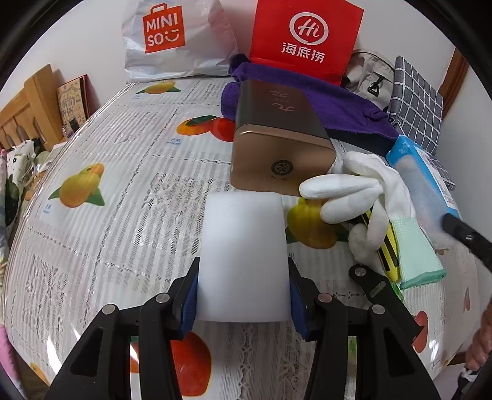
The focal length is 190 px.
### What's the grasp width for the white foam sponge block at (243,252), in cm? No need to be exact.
My estimate is 5 centimetres.

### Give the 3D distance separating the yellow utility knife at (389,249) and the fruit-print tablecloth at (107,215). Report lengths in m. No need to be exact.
About 0.24 metres.

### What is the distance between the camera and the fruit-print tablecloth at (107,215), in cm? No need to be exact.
I'd estimate 14 centimetres.

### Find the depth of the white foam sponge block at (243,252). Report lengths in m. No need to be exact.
Roughly 0.10 metres from the viewpoint.

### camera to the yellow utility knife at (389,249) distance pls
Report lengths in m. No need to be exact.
The yellow utility knife at (389,249) sits about 0.12 metres away.

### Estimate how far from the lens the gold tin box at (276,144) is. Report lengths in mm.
The camera is 128 millimetres from the gold tin box at (276,144).

